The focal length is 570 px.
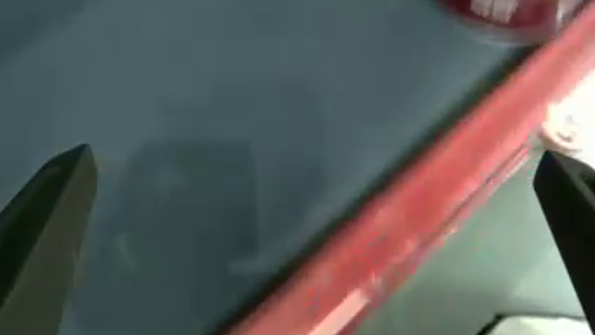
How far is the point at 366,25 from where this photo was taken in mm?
251

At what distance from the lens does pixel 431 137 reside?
23.6 centimetres

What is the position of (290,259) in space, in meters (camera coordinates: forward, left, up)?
(0.217, 0.003, -0.036)

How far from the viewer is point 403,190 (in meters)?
0.23

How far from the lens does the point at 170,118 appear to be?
233mm

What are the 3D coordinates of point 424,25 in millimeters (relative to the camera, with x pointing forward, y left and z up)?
(252, -55, 62)

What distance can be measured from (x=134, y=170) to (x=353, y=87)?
97 mm

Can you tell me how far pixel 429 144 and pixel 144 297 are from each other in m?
0.13

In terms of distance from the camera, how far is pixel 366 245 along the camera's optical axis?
0.22 m

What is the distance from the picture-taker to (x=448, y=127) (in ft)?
0.78

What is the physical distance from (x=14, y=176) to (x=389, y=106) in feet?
0.51

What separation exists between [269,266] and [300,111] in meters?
0.07

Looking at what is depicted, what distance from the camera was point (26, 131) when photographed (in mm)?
228

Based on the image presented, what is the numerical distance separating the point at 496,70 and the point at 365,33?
5.9 centimetres

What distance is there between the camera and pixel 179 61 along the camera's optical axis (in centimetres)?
24.2

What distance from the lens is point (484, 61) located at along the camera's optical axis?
249 millimetres

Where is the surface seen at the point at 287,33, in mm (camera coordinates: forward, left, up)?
(248, 5, 58)

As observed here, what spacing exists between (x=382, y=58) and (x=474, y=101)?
0.142 feet
